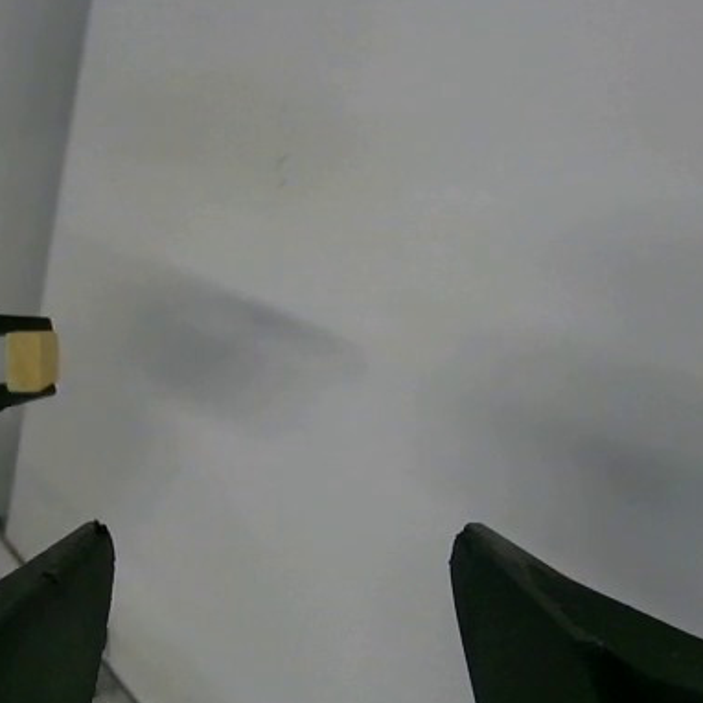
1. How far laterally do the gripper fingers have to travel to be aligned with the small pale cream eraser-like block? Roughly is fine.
10 centimetres left
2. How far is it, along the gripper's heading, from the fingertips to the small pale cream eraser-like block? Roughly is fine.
13 centimetres
